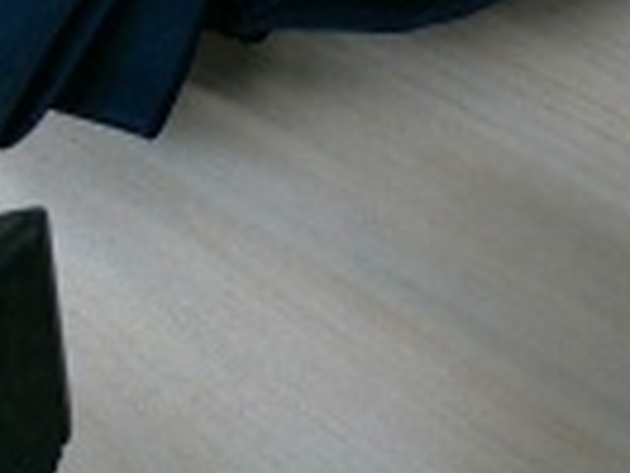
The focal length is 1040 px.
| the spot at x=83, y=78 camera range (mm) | 141 |
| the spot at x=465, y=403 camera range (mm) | 156 |
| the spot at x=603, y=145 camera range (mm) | 150 |
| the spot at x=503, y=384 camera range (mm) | 155 |
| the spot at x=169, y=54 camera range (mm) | 141 |
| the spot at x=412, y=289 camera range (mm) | 158 |
